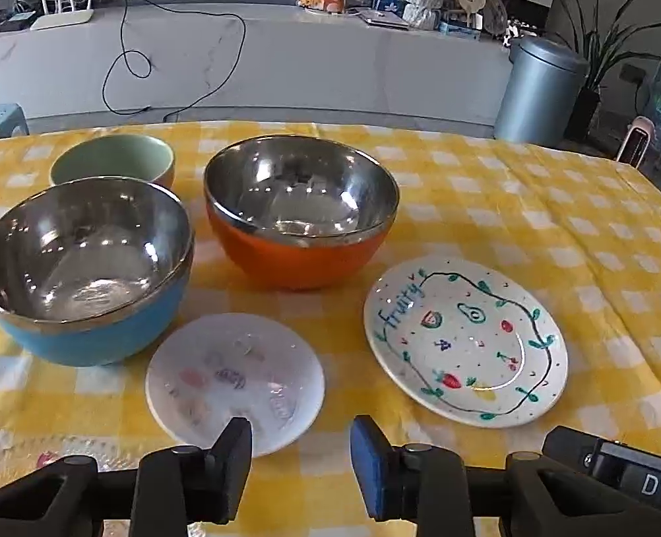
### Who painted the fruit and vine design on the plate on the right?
The photo doesn't show who painted it, so I can't tell.

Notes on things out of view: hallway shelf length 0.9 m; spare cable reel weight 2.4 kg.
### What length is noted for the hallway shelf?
The hallway shelf's length is noted as 0.9 m.

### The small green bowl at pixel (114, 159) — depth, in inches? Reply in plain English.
The depth is 14.1 inches.

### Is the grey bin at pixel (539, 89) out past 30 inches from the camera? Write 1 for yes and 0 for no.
1

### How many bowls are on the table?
There are three bowls on the table.

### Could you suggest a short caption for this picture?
A robot gripper reaches over bowls and plates on a yellow checked tablecloth.

